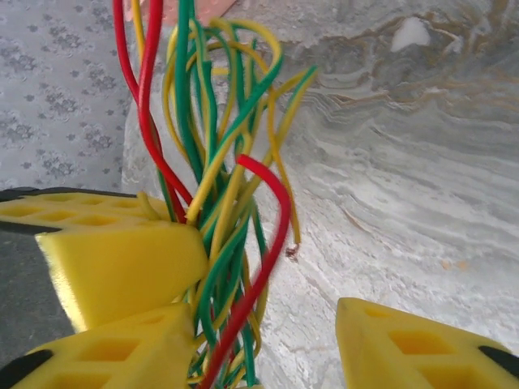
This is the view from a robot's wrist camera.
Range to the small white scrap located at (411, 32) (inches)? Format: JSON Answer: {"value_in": 6.9}
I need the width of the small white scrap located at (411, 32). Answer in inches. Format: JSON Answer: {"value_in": 0.7}
